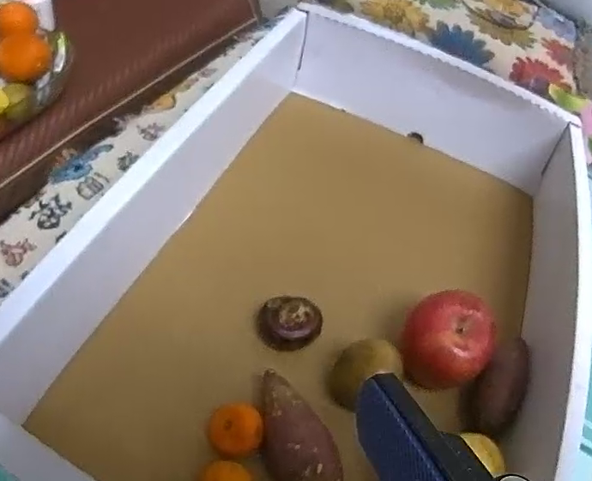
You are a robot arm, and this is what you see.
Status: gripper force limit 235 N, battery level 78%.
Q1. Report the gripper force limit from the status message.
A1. 235 N

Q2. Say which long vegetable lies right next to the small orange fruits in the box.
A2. A sweet potato lies right next to the small orange fruits.

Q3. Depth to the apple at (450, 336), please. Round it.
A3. 34 cm

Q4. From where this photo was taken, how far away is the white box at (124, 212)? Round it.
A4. 31 cm

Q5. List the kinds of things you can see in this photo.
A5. White box, apple, sweet potatoes, mandarins, other produce, floral fabric, dark gripper part

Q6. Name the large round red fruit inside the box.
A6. An apple

